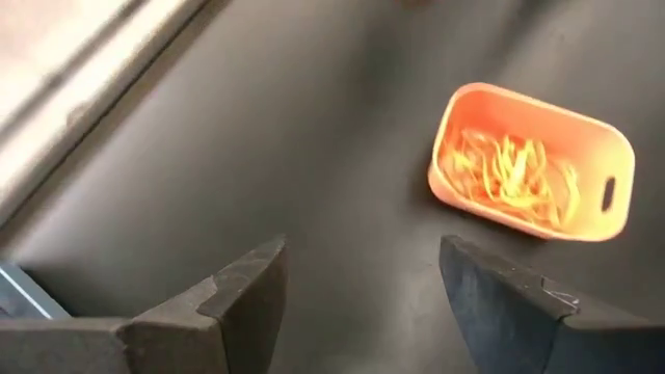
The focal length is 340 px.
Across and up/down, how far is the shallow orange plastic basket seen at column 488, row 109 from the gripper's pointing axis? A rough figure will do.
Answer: right 13 centimeters, then up 2 centimeters
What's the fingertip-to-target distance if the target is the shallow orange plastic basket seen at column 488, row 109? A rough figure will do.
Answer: 26 centimeters
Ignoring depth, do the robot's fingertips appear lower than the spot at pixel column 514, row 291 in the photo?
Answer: no
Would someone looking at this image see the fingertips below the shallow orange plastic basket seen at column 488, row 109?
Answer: yes
